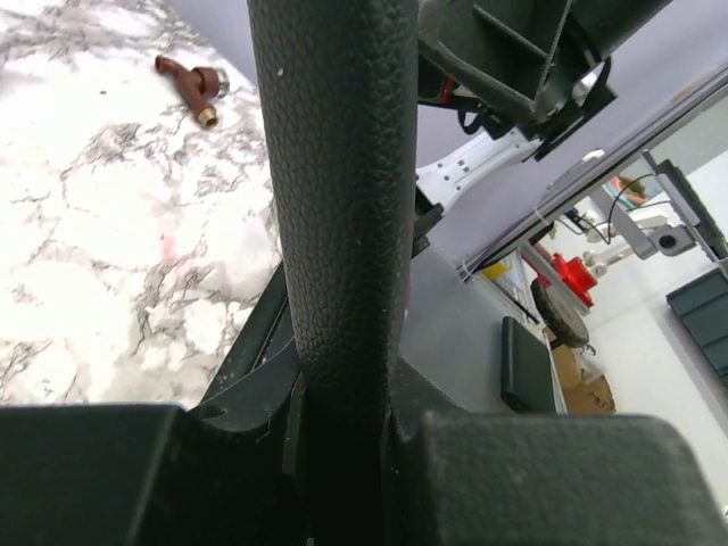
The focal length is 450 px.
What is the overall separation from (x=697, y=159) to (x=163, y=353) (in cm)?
346.5

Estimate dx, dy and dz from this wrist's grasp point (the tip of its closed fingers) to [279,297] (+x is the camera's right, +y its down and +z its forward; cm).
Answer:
(-8.8, 0.2, 32.9)

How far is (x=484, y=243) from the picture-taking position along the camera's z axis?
85.1 centimetres

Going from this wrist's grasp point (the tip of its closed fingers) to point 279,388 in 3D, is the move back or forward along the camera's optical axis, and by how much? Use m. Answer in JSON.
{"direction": "back", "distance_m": 0.062}

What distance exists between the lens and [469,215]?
2.727ft

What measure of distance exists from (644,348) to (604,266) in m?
1.441

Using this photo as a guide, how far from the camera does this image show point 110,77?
48.7 centimetres

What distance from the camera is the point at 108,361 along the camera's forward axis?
0.311 meters

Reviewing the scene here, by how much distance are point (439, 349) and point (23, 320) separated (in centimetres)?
49.1

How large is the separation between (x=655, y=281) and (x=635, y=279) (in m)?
0.145

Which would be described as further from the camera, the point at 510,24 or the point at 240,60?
the point at 240,60

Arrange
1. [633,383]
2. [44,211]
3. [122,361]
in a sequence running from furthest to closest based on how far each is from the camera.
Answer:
[633,383], [44,211], [122,361]

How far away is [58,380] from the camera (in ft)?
0.925

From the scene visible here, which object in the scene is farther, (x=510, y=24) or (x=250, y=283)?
(x=250, y=283)

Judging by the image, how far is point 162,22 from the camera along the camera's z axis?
2.081 feet

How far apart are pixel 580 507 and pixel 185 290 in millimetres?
402

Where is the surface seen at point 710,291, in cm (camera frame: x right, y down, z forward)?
(182.8, 7.0, 234.5)

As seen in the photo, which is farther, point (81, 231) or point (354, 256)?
point (81, 231)

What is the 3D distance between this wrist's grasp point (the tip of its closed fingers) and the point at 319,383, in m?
0.063

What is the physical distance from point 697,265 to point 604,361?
760mm

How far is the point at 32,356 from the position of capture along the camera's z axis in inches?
10.99

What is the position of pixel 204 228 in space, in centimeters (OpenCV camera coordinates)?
(-16.6, -5.2, 45.4)

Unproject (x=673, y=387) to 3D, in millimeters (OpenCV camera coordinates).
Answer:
(1545, 548, 2218)

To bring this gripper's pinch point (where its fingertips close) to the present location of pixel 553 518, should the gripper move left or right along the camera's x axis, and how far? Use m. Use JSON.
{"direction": "right", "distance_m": 0.019}

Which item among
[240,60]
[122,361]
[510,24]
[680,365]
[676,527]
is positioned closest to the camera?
[676,527]

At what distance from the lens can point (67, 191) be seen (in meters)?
0.366

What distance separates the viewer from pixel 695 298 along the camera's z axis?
2393mm
